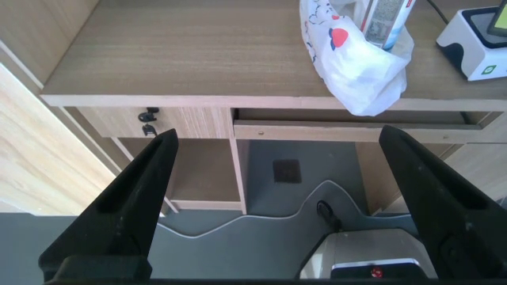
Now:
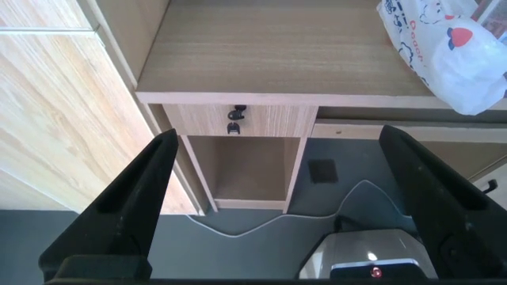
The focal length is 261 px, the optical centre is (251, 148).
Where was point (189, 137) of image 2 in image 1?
[120, 139]
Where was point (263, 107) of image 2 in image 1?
[175, 109]
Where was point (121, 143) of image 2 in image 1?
[48, 145]
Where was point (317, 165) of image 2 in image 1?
[281, 166]
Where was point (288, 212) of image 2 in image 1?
[248, 213]
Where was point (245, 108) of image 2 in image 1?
[158, 110]
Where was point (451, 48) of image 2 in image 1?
[333, 49]
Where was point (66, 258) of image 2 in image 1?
on the gripper
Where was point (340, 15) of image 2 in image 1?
[264, 16]
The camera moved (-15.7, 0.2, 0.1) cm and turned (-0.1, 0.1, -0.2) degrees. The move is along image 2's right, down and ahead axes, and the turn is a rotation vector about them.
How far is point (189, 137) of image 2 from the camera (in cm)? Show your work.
Match in image 1: (120, 139)
Lens distortion: small
With the camera's turn undone = (120, 139) rotated by (0.1, -0.1, 0.2) degrees = (119, 138)
Shift in x = 119 - 189 = -70 px
Pixels from centre = 119 - 251 = -132 px
Depth = (focal length * move right - pixels from centre * move ahead) / shift = (261 * (-15.7) - (-132) * 0.1) / (-70) = (-4097.7 - (-13.2)) / (-70) = -4084.5 / (-70) = 58.4 cm
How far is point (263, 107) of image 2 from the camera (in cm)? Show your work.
Match in image 1: (175, 109)
Lens distortion: small
With the camera's turn undone = (175, 109) rotated by (0.1, -0.1, 0.2) degrees = (175, 108)
Shift in x = 175 - 263 = -88 px
Pixels from centre = 175 - 251 = -76 px
Depth = (focal length * move right - pixels from centre * move ahead) / shift = (261 * (-15.7) - (-76) * 0.1) / (-88) = (-4097.7 - (-7.6)) / (-88) = -4090.1 / (-88) = 46.5 cm
